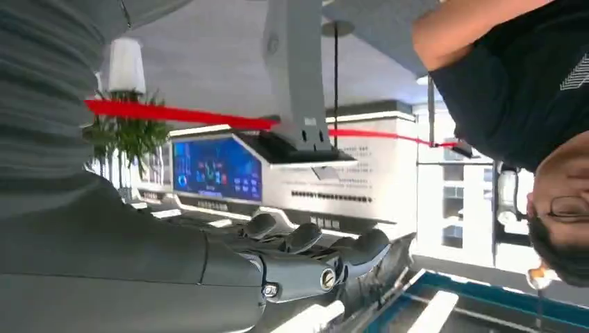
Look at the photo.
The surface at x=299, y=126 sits 129 centimetres from the camera.
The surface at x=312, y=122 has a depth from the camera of 133 centimetres.
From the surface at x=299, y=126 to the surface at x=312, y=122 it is 8 centimetres.
